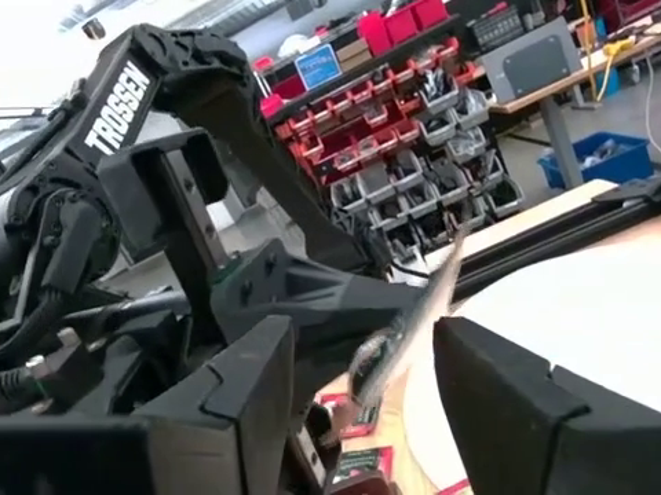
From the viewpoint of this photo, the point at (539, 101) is 2.20m away.
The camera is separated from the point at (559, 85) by 1.95m.
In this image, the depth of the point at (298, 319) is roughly 0.17m.
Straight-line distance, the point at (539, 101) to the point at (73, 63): 3.75m.
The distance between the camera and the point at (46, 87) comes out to 3.74m.
